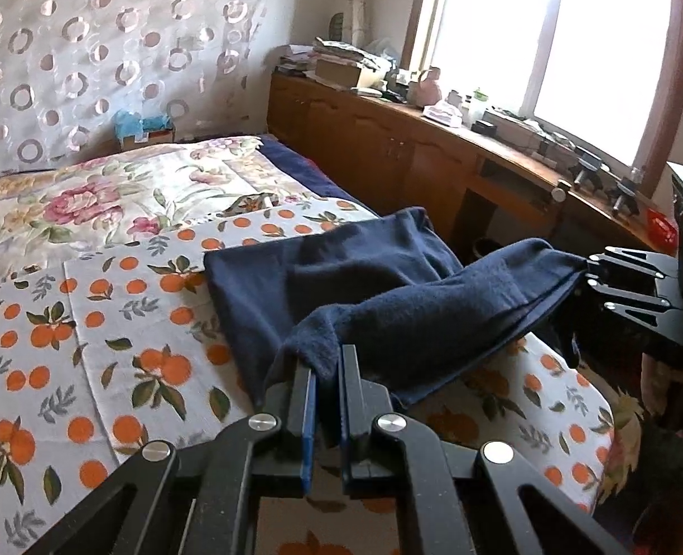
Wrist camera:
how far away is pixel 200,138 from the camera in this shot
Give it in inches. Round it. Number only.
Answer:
70
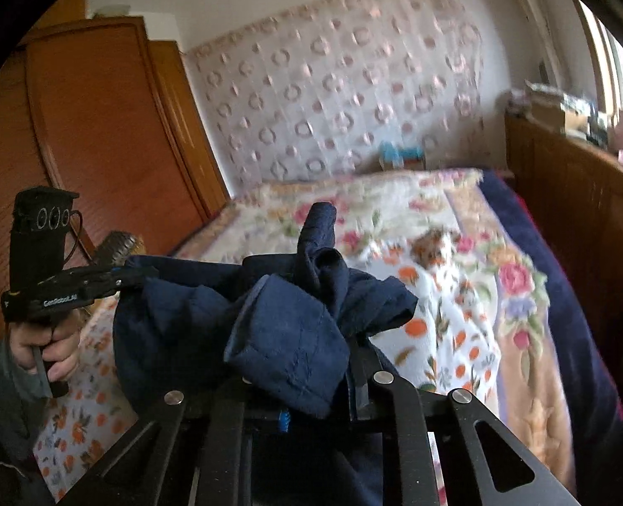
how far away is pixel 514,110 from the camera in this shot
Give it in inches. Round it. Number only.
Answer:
47
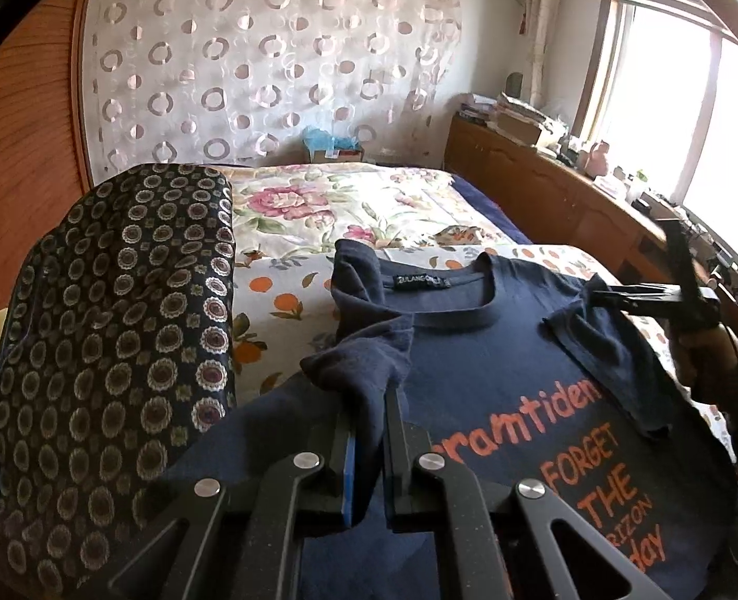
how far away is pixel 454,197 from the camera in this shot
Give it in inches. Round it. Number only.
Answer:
47
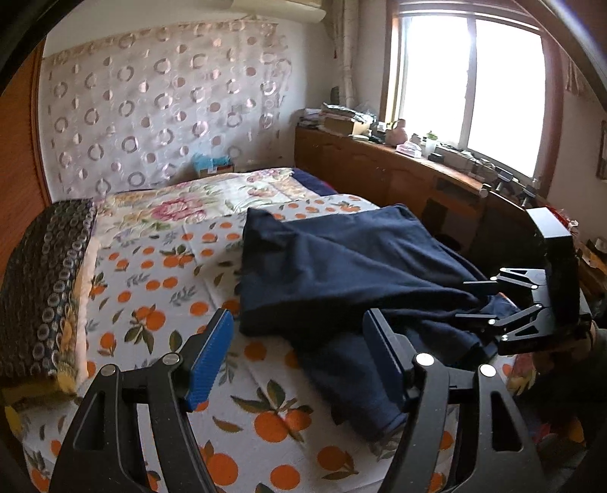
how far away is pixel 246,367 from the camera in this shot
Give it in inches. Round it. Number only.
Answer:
7
